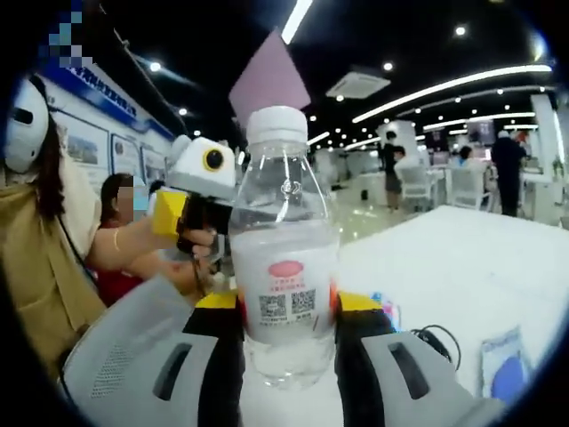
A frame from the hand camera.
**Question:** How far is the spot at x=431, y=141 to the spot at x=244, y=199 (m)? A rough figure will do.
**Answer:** 3.8 m.

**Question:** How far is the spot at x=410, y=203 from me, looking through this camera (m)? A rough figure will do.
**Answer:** 2.8 m.

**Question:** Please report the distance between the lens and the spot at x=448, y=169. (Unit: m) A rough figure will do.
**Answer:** 2.4 m.

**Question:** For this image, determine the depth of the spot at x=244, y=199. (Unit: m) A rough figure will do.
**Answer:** 0.1 m.

